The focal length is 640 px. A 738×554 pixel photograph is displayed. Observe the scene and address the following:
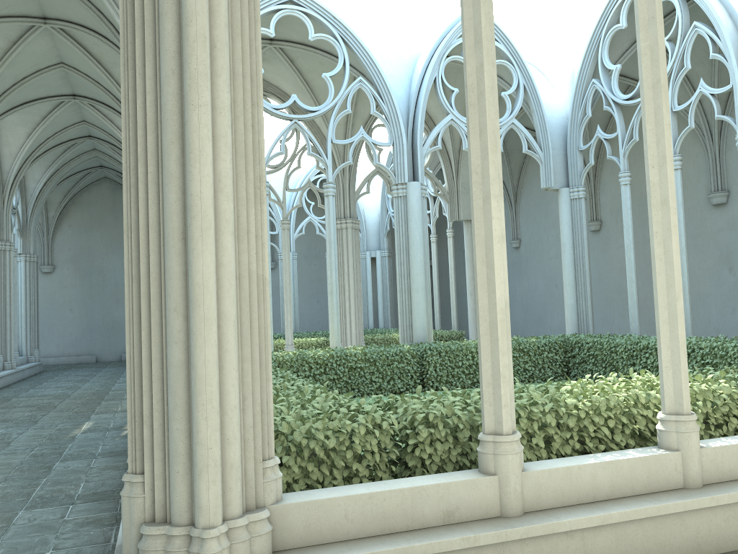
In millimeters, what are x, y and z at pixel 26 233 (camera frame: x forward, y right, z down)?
(21828, -11704, -1489)

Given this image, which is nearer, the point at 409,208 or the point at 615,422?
the point at 615,422

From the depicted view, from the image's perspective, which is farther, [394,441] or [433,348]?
[433,348]

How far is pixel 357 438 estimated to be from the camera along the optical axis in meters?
3.77

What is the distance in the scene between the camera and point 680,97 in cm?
1564

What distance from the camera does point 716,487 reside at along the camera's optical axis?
12.9 feet

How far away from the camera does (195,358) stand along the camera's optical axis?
292cm

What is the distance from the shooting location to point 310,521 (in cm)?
324

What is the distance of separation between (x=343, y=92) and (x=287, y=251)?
210 inches

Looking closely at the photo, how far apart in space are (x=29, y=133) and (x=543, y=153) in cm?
1418

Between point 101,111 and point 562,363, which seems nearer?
point 562,363

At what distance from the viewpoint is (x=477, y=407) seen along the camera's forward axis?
4.07 meters

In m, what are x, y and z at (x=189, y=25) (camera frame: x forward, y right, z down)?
(3.01, -0.84, -1.18)

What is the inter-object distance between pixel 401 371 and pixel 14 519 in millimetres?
7144

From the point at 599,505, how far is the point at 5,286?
1903cm

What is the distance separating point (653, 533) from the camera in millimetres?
3690

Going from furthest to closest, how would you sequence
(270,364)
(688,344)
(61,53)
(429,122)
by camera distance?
1. (429,122)
2. (61,53)
3. (688,344)
4. (270,364)

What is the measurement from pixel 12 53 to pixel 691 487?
14795 millimetres

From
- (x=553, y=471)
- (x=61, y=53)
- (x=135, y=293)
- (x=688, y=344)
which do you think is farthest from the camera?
(x=61, y=53)

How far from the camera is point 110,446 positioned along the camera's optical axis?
316 inches

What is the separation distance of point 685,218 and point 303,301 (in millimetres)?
17468

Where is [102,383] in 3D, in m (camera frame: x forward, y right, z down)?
(16.81, -7.00, 2.80)

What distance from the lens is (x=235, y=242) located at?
3.16 meters
